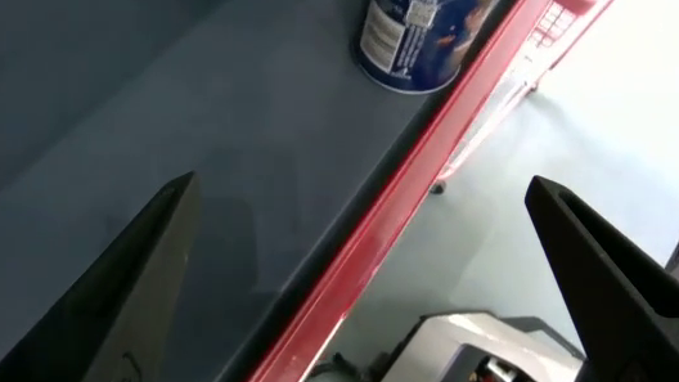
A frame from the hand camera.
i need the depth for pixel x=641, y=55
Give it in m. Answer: Pixel x=641, y=55 sits about 1.541 meters away.
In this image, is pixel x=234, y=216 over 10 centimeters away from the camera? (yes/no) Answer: yes
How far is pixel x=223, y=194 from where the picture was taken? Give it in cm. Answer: 20.7 centimeters.
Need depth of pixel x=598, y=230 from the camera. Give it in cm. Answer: It's roughly 10.4 centimeters from the lens.
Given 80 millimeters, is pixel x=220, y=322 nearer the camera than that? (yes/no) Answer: no
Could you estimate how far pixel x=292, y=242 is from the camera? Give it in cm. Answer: Approximately 20.0 centimeters.
